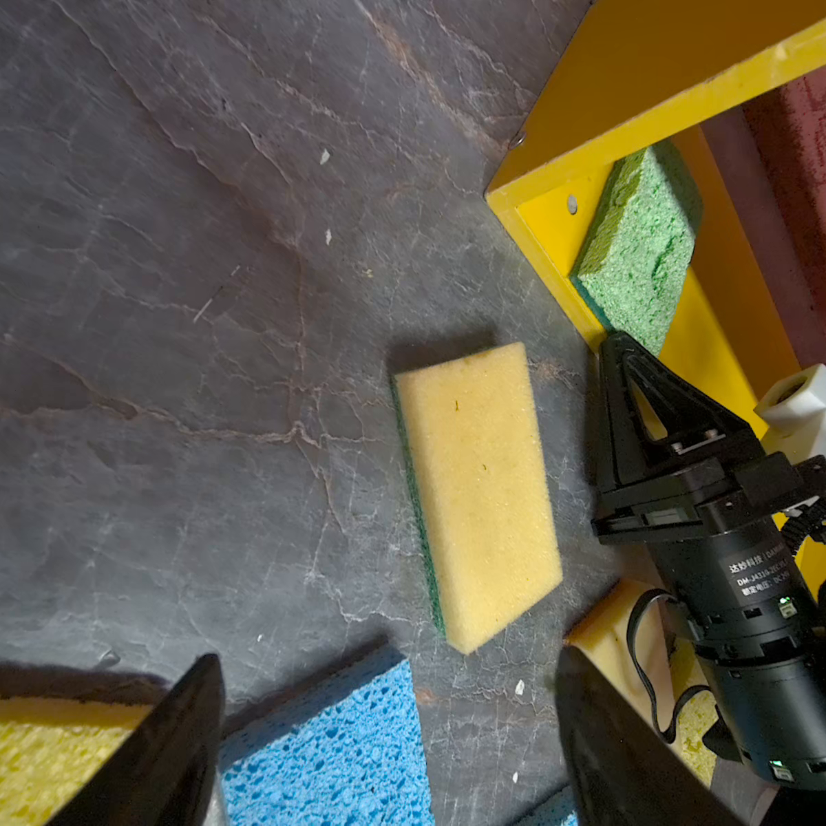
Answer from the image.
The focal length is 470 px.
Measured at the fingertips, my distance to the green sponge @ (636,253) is 24.9 cm.
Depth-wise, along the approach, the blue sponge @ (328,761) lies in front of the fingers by 3.7 cm.
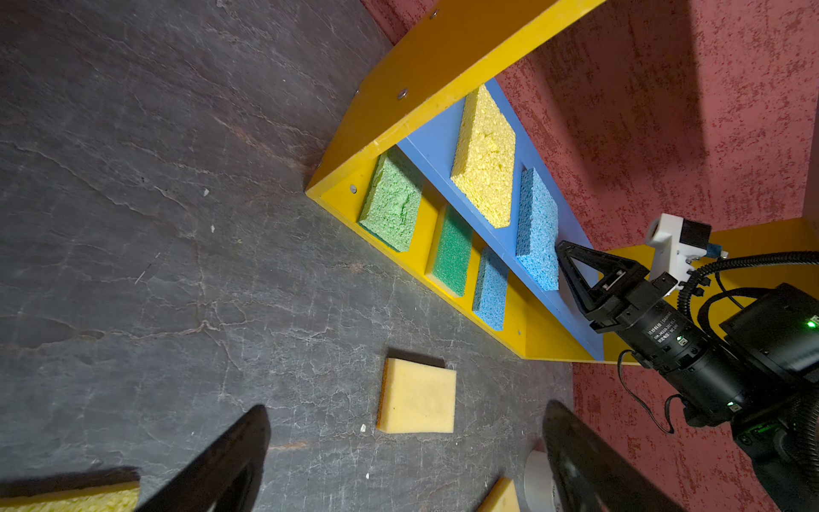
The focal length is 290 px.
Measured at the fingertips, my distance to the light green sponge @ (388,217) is 26.6 cm.
